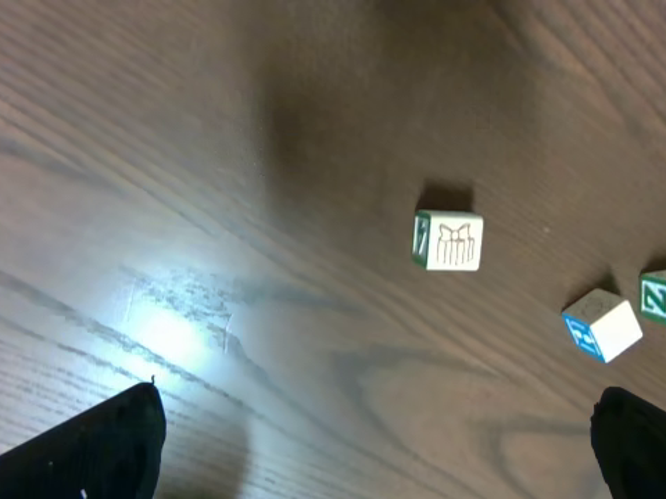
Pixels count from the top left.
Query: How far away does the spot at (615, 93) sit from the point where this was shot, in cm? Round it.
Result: Depth: 27 centimetres.
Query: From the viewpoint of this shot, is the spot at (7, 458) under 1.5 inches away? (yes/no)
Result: no
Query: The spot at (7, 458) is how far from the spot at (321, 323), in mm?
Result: approx 201 millimetres
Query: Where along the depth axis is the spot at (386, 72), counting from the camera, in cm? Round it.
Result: It's roughly 25 centimetres from the lens.
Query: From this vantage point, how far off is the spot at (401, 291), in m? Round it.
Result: Depth: 0.27 metres.
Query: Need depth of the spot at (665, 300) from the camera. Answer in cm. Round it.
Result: Roughly 27 centimetres.
